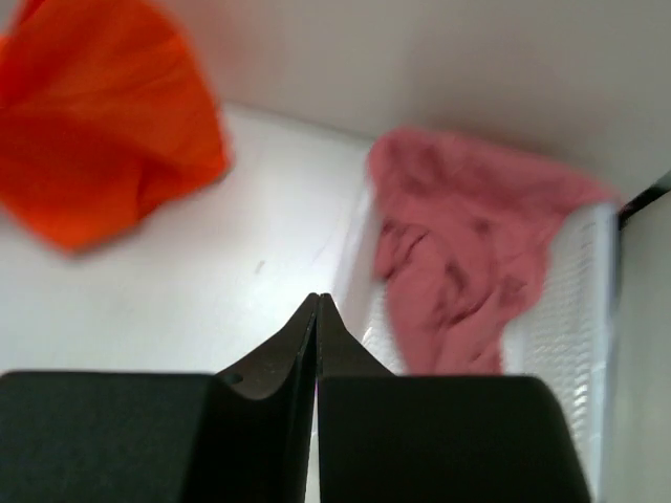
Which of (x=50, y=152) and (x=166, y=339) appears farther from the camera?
(x=166, y=339)

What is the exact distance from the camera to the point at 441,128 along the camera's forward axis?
0.528 meters

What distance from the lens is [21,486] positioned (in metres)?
0.029

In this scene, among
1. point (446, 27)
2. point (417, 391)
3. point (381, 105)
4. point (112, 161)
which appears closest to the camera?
point (417, 391)

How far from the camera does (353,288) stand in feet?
1.349

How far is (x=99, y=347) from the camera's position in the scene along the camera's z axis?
46.9 centimetres

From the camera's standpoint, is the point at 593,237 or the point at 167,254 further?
the point at 167,254

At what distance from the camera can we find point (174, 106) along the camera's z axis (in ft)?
1.368

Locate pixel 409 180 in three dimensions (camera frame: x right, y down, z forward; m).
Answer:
(0.081, -0.085, 0.453)

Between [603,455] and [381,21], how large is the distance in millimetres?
460

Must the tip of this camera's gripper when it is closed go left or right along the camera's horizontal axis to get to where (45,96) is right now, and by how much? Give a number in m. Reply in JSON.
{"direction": "left", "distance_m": 0.242}

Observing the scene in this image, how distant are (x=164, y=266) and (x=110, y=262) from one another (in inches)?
2.64

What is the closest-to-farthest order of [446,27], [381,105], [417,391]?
[417,391]
[446,27]
[381,105]

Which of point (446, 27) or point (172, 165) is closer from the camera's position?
point (446, 27)

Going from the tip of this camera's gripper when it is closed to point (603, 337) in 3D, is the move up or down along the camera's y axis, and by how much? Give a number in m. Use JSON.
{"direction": "down", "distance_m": 0.058}

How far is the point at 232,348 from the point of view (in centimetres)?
47.2

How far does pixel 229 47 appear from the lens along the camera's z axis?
50.7 cm

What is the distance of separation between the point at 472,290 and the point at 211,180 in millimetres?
348

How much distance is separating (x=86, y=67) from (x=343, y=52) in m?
0.262

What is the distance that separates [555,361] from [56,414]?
0.464 meters

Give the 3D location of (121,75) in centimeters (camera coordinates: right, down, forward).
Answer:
(-19.1, -16.2, 36.2)

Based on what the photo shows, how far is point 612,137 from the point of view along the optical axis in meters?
0.461

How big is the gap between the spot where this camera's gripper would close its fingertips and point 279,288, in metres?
0.353

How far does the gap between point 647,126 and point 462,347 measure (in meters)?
0.312

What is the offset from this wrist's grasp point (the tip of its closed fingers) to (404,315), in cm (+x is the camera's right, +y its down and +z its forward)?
(8.0, 4.6, 29.5)

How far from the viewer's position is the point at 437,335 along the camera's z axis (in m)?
0.435

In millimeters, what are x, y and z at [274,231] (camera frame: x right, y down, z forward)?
(-78, -34, 521)
